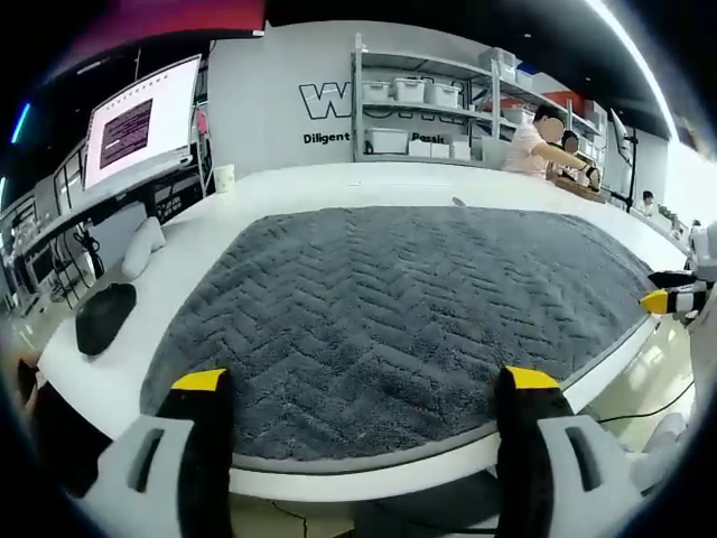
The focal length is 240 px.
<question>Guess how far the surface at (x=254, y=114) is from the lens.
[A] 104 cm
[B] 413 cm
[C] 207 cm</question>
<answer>C</answer>
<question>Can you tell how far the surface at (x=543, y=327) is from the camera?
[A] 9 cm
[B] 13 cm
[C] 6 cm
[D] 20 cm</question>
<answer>B</answer>
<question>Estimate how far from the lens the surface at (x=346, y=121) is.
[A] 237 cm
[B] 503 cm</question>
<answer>A</answer>
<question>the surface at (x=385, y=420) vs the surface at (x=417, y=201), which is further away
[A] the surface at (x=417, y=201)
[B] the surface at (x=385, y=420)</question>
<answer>A</answer>
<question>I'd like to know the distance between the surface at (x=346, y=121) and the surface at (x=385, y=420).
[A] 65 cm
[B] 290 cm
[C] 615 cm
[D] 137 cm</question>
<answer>B</answer>
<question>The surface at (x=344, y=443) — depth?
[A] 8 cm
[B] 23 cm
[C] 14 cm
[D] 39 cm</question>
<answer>A</answer>
